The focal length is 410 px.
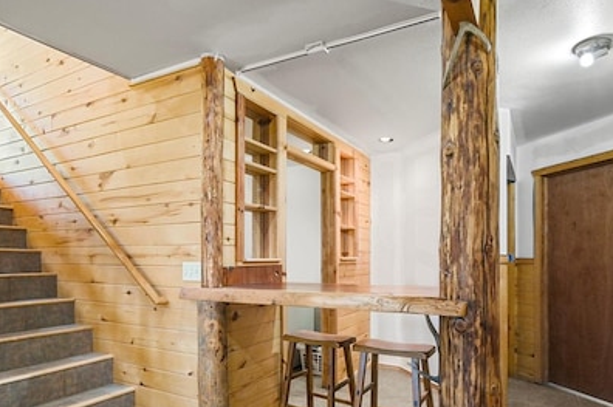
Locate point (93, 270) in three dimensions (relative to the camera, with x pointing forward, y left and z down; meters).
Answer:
(2.85, 1.46, 0.47)

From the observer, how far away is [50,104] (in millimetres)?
3272

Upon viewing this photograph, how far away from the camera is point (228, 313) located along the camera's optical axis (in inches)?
94.3

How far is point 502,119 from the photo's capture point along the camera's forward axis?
331cm

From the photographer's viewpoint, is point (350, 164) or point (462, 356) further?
point (350, 164)

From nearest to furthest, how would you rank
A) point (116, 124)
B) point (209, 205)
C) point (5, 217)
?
point (209, 205)
point (116, 124)
point (5, 217)

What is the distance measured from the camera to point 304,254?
4.81 m

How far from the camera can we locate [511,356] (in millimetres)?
3920

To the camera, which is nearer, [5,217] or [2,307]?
[2,307]

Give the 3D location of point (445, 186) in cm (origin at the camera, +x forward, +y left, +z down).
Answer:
(169, -57, -6)

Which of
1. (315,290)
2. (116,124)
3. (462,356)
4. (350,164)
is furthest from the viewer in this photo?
(350,164)

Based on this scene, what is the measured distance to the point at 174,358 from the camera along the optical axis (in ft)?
7.93

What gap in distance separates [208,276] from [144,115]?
1.14 meters

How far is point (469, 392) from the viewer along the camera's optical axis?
1520mm

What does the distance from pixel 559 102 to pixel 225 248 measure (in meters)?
2.71

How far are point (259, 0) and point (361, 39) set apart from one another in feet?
1.86

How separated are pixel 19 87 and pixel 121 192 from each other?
164 centimetres

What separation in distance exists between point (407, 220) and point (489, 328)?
9.31 ft

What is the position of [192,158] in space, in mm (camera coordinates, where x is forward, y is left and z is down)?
(2470, 658, -245)

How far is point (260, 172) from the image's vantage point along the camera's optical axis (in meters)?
2.98

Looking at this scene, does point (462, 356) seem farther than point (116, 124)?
No

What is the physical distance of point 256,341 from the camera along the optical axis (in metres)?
2.64

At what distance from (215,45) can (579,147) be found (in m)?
3.17
